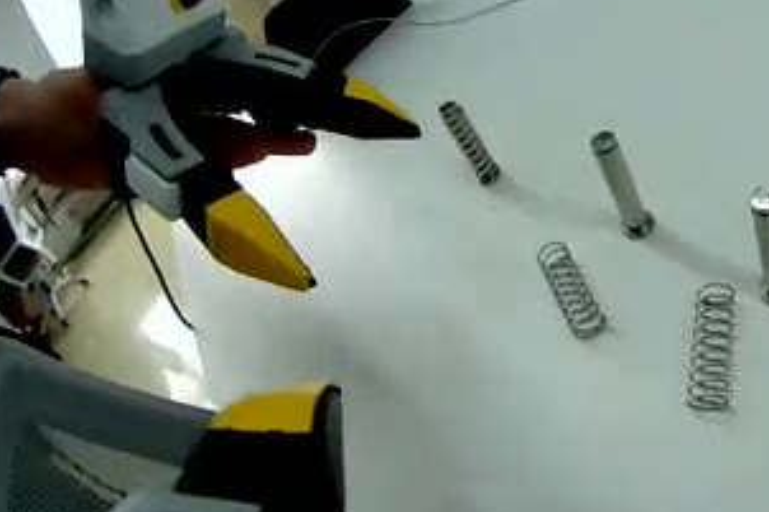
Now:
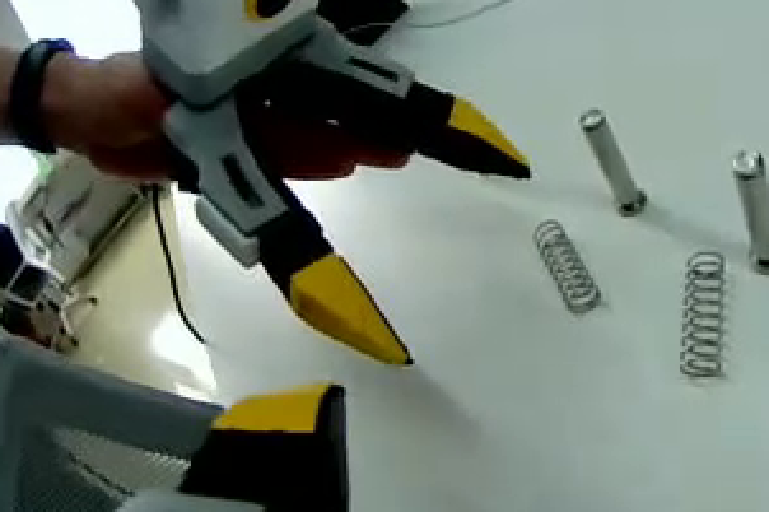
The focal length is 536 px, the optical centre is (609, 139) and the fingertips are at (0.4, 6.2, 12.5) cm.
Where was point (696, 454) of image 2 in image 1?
[701, 487]
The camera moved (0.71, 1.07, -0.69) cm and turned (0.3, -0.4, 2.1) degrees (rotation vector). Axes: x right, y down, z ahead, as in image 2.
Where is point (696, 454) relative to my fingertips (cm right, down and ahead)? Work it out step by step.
Same point in image 1: (701, 487)
Lens distortion: too large to triangulate
Depth by eye ~ 16.1 cm
Right of the camera ~ 3.0 cm
Down from the camera ~ 10.9 cm
From the fingertips = (right, down, depth) - fingertips = (3.0, 10.9, 16.1) - (0.4, 6.2, 12.5) = (2.6, 4.7, 3.6) cm
Would closing now pinch that exact spot? no
